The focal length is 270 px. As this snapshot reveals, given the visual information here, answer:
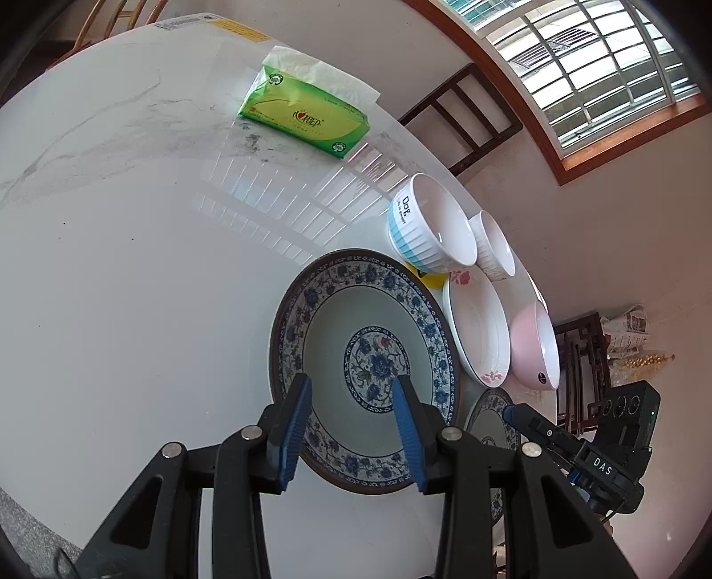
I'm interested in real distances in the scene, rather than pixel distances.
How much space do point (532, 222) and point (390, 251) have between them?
1345 mm

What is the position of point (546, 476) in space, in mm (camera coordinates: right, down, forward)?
(57, 49, 52)

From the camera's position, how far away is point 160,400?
0.12 meters

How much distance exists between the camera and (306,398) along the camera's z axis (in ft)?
0.33

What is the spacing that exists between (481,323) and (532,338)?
0.08m

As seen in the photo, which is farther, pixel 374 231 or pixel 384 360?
pixel 374 231

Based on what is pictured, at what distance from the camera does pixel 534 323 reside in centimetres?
32.8

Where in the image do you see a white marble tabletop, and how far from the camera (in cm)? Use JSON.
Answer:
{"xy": [133, 267], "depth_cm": 13.1}

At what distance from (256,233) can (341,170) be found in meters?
0.15

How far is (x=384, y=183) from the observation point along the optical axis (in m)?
0.33

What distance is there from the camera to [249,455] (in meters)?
0.07

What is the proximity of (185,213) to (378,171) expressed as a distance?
0.26 metres

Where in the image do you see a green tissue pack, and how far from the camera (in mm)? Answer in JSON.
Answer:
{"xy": [307, 118], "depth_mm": 226}

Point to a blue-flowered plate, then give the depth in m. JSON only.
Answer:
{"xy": [365, 311], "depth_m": 0.231}

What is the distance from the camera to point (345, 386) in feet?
0.65

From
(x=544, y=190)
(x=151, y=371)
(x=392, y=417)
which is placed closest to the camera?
(x=151, y=371)

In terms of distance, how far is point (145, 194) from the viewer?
14.4 centimetres

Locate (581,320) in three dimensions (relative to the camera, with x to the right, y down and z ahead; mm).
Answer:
(1973, 107, 1723)

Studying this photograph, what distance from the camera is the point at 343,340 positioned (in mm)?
209

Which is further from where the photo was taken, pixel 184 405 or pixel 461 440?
pixel 184 405
